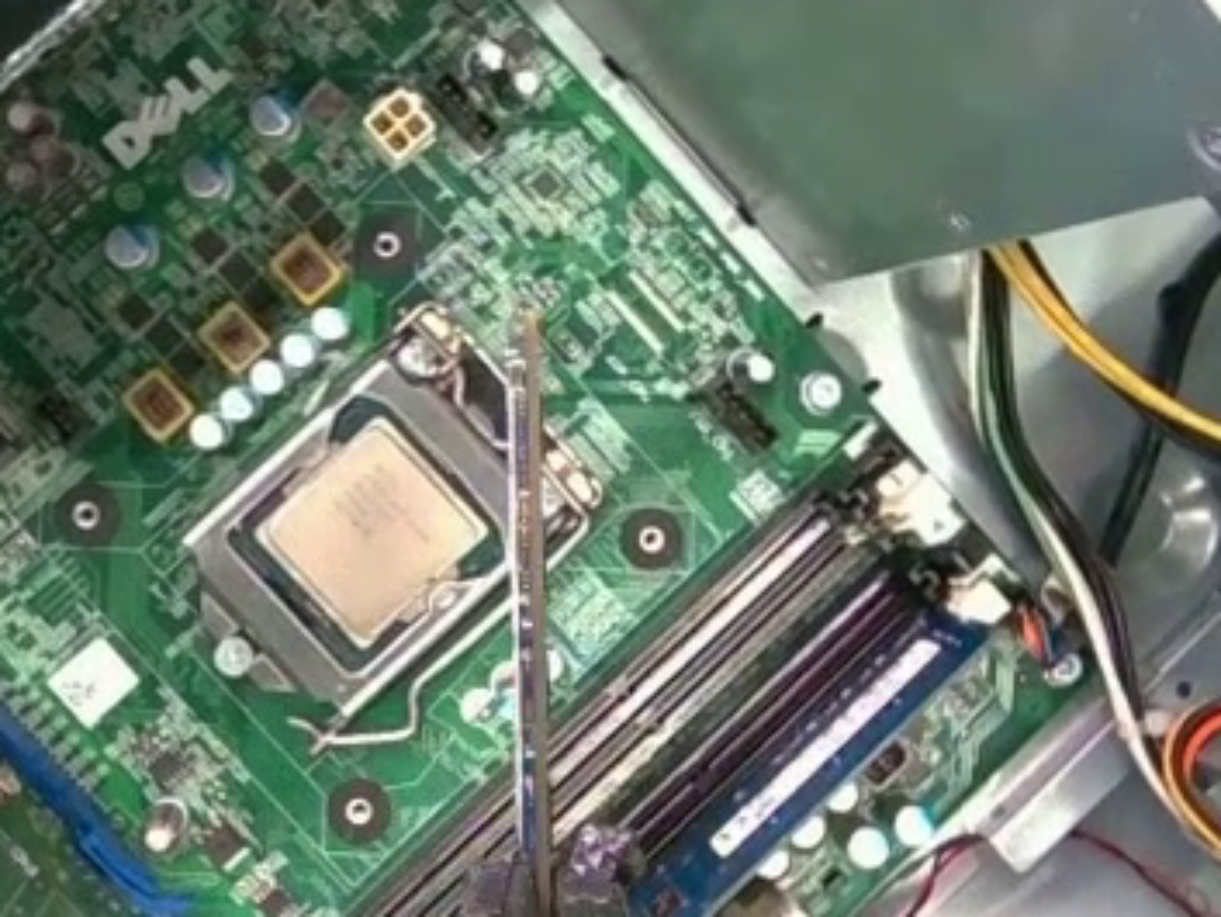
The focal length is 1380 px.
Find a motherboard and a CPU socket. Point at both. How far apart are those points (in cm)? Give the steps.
Motherboard: at (15, 555), depth ~ 25.4 cm
CPU socket: at (351, 555), depth ~ 25.2 cm
Offset across the image ~ 6.2 cm
Depth offset = 25.4 - 25.2 = 0.2 cm
Straight-line distance = sqrt(offset across the image**2 + depth offset**2) = sqrt(6.2**2 + 0.2**2) = 6.2 cm
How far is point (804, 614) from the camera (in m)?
0.26
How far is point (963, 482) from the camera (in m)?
0.28
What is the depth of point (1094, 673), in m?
0.27
